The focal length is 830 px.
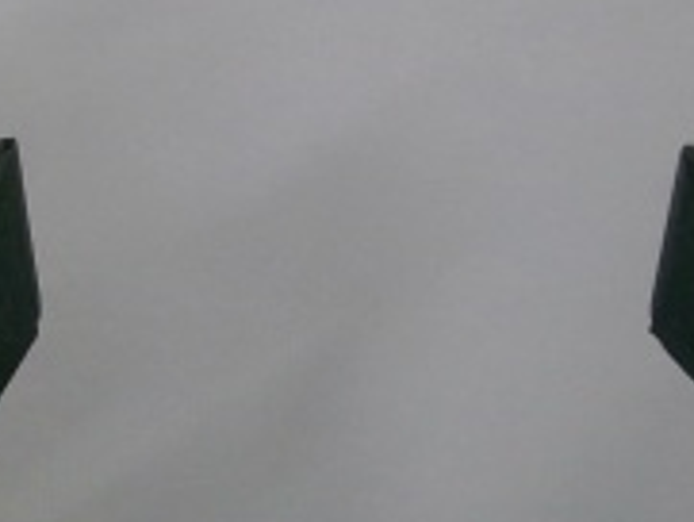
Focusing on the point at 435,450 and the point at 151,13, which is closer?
the point at 435,450

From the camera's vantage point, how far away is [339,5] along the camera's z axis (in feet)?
0.733

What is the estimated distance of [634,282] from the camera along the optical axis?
0.688 ft

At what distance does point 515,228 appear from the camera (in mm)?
208

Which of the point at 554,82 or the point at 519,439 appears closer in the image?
the point at 519,439

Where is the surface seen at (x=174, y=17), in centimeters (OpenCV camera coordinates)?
(-4.5, -6.4, 21.0)

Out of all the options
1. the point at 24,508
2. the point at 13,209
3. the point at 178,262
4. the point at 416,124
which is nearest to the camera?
the point at 13,209

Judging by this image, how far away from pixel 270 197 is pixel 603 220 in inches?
3.35

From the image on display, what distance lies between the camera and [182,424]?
0.172 metres

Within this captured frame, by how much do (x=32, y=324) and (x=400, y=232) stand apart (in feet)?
0.369

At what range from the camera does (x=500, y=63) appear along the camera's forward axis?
22.7cm

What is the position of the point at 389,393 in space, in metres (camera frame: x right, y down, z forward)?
(0.009, 0.029, 0.184)

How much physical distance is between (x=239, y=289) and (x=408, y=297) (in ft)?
0.128

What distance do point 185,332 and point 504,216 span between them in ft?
0.274

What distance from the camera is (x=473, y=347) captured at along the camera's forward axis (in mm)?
193

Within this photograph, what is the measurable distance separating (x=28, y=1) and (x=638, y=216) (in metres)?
0.165

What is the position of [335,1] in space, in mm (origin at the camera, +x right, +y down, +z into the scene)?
(-3, -71, 224)

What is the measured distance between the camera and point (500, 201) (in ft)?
0.689

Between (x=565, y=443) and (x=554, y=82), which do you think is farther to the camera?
(x=554, y=82)

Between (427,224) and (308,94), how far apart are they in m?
0.045

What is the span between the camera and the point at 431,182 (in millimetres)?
208

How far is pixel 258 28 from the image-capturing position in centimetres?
21.5

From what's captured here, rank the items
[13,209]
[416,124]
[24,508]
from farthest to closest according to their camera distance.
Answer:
[416,124] > [24,508] > [13,209]
